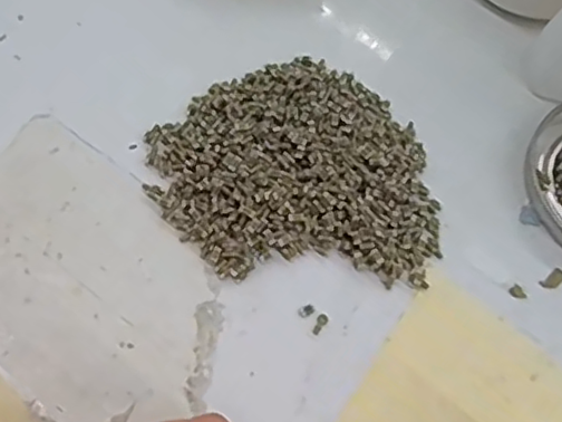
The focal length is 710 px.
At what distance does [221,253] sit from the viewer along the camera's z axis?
0.269 meters

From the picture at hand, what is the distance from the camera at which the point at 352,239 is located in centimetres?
27.8

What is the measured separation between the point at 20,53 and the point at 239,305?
0.144 meters

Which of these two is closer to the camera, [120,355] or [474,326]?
[120,355]

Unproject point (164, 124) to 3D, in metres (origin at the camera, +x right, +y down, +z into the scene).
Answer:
(-0.048, -0.035, 0.288)

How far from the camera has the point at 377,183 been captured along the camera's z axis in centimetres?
28.8

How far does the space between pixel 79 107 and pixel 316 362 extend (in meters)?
0.139

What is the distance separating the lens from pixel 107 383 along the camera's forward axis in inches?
9.81

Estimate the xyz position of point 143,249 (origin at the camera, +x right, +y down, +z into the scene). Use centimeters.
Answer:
(-5.3, 1.5, 27.0)

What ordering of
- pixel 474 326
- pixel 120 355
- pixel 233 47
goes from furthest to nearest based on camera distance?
1. pixel 233 47
2. pixel 474 326
3. pixel 120 355

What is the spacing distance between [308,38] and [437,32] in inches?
2.43

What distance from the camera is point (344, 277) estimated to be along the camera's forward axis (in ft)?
0.911

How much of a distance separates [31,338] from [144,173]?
76 mm

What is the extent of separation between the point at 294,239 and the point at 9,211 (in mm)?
110

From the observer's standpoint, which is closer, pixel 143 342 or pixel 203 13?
pixel 143 342

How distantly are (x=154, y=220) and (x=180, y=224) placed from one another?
0.010 m

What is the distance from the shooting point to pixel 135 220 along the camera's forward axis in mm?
273

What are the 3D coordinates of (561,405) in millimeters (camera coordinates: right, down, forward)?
(100, 69, 273)

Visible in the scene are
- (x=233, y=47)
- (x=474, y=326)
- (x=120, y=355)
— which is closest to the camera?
(x=120, y=355)

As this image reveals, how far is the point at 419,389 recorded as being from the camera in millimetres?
266

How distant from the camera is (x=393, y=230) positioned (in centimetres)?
28.2

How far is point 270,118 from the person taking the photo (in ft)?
0.960

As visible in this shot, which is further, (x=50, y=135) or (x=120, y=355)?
(x=50, y=135)
